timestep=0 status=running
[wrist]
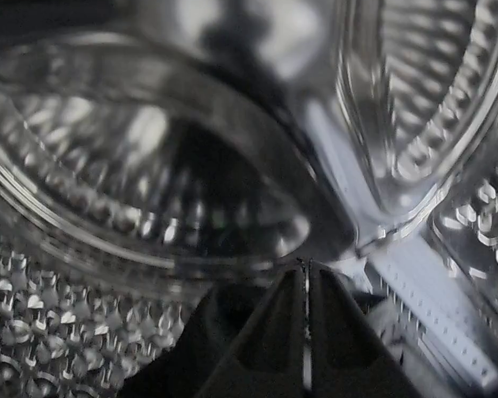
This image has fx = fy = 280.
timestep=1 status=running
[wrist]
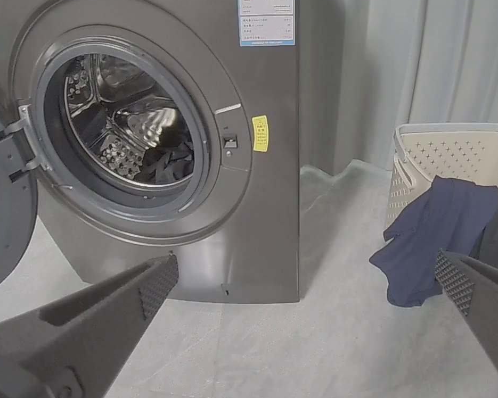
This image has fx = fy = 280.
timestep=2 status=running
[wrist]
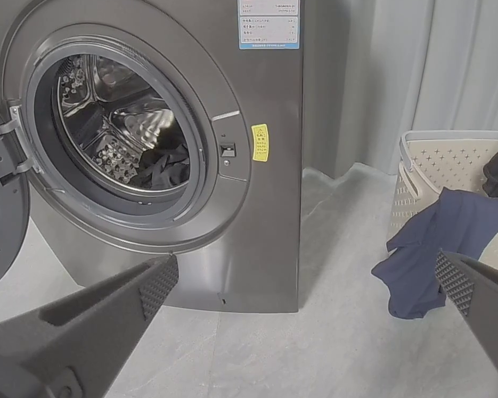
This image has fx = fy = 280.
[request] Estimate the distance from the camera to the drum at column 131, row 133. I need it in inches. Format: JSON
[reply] {"answer_in": 29.6}
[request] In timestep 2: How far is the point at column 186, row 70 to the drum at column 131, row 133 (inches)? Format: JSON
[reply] {"answer_in": 20.1}
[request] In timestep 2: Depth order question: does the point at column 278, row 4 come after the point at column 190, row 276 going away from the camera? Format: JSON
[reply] {"answer": false}
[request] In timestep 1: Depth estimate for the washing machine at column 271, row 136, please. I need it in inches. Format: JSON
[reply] {"answer_in": 14.7}
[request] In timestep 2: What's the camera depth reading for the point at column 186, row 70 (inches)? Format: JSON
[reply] {"answer_in": 12.2}
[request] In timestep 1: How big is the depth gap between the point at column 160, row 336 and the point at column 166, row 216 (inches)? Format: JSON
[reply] {"answer_in": 5.8}
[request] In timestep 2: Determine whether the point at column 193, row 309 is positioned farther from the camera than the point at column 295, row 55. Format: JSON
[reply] {"answer": true}
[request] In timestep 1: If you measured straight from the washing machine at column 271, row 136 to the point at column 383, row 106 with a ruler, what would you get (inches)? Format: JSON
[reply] {"answer_in": 27.9}
